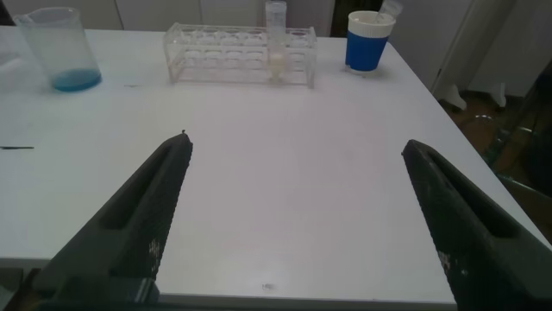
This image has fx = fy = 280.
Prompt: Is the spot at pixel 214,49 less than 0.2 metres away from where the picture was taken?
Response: no

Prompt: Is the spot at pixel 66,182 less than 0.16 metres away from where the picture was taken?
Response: no

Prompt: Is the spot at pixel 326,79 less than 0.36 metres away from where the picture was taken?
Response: no

